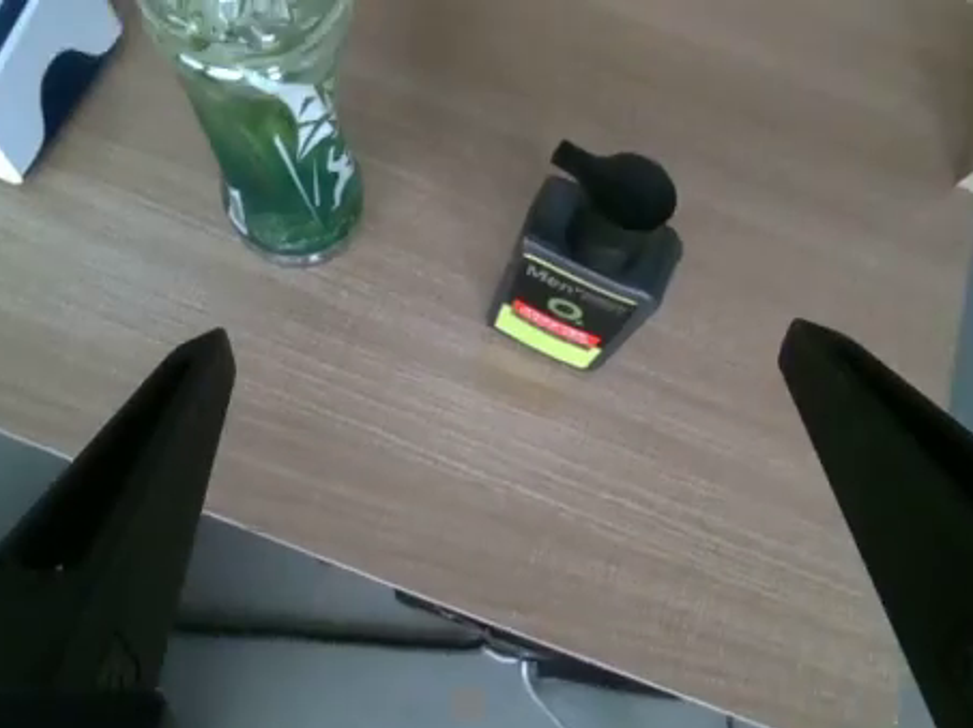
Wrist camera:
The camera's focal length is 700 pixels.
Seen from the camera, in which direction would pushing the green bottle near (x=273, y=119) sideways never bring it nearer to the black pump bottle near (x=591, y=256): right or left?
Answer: Left
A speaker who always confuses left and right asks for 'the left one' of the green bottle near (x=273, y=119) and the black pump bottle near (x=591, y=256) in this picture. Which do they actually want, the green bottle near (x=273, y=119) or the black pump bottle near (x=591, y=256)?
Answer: The black pump bottle
